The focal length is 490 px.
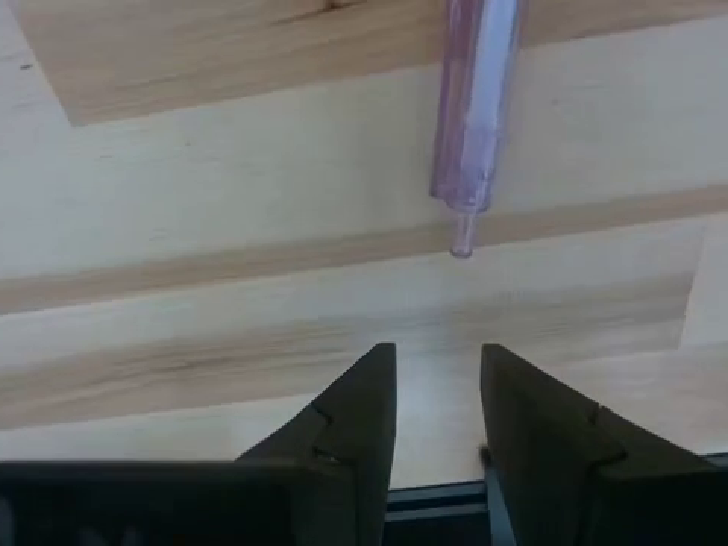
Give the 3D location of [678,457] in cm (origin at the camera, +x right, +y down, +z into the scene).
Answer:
(3.9, 2.3, 5.8)

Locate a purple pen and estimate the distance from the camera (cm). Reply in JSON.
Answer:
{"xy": [475, 105], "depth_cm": 10.1}

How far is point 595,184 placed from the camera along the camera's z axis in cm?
11.0

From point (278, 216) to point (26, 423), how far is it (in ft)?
0.384

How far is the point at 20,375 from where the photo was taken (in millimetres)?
151

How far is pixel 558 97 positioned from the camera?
0.100 metres

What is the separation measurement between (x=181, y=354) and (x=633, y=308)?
0.419ft

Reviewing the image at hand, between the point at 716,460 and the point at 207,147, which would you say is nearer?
the point at 207,147

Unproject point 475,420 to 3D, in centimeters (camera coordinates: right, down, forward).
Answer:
(3.7, 4.8, 15.8)

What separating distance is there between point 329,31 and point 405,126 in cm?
2.4

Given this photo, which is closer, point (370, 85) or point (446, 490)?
point (370, 85)

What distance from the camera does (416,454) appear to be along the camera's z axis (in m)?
0.169

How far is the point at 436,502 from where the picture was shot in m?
0.184

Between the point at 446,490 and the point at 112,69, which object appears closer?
the point at 112,69

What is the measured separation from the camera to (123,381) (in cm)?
15.1

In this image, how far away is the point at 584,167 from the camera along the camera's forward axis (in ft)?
0.355

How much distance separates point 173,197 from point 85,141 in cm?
2.1

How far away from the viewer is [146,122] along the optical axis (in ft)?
0.348
